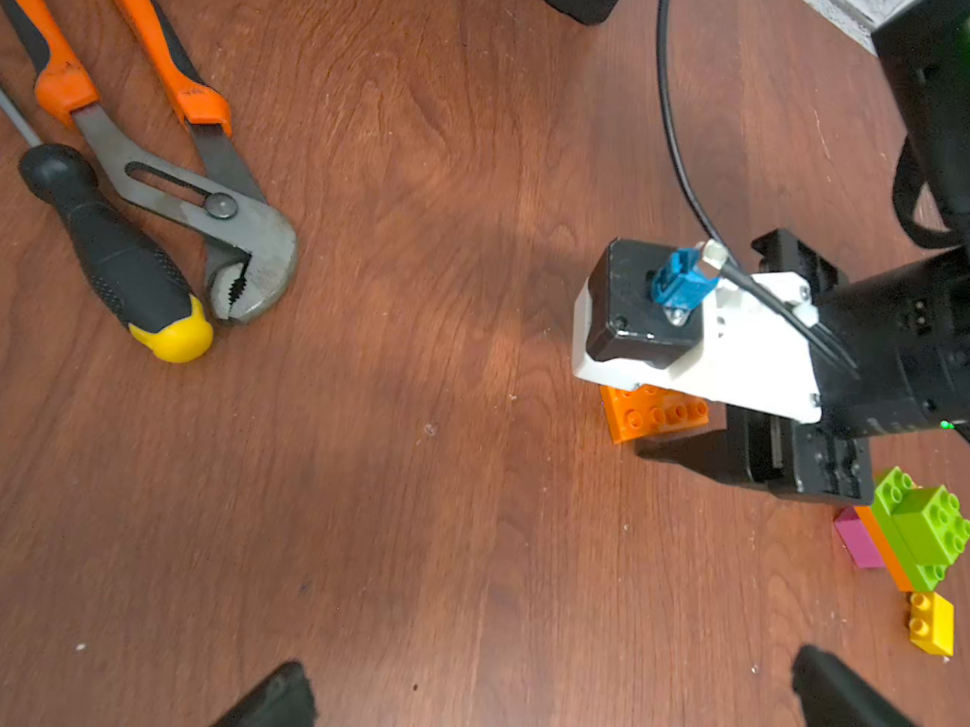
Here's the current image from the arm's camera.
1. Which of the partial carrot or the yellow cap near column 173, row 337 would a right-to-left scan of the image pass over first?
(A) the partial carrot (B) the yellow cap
A
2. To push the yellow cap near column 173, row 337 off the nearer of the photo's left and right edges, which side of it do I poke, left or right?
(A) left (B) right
B
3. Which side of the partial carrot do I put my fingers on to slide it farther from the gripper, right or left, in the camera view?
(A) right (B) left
B
